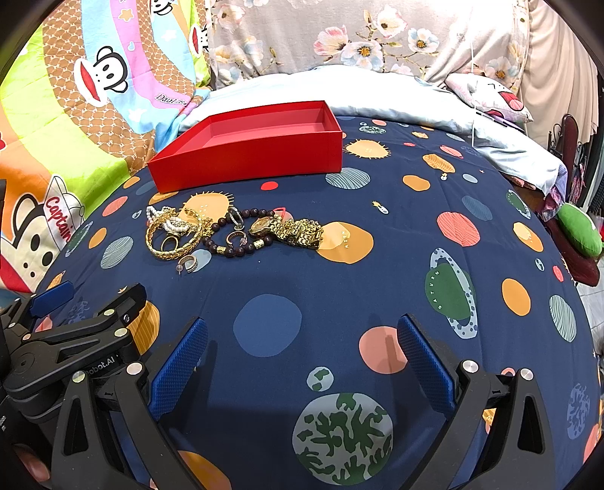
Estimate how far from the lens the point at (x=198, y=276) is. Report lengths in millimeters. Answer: 167 millimetres
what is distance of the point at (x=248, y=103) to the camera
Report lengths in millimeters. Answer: 499 millimetres
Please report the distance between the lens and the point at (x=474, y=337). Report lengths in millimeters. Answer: 115 millimetres
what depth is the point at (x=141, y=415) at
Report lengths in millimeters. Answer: 43 millimetres
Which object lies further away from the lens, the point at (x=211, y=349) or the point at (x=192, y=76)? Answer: the point at (x=192, y=76)
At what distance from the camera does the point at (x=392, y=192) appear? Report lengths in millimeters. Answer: 226 millimetres
